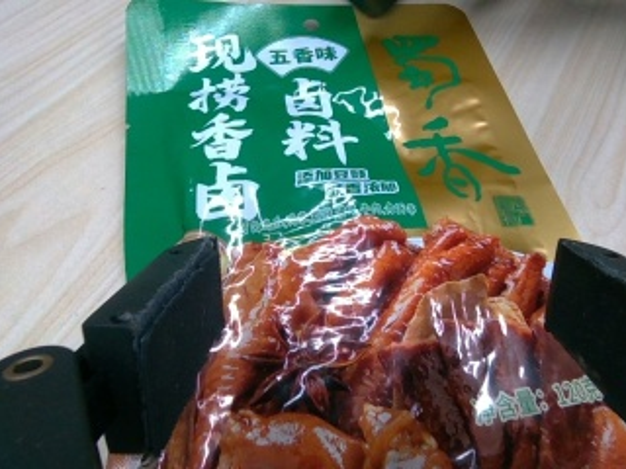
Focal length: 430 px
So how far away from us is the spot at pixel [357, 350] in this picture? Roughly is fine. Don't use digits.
Ten centimetres.

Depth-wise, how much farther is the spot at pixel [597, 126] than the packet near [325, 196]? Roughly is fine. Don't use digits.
Four centimetres.

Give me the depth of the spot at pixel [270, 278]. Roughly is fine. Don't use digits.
Eleven centimetres.

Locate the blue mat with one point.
Blue mat not found.

